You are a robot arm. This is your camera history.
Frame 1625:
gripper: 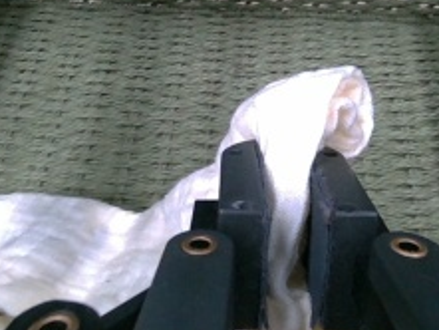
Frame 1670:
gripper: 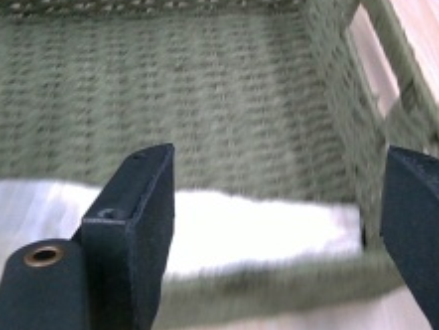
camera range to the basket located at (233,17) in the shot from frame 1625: 0.323 metres.
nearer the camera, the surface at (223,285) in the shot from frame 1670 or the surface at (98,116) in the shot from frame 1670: The surface at (223,285) in the shot from frame 1670.
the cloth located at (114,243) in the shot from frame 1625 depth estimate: 0.222 metres.
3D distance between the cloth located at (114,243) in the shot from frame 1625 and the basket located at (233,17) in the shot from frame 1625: 0.194 metres.
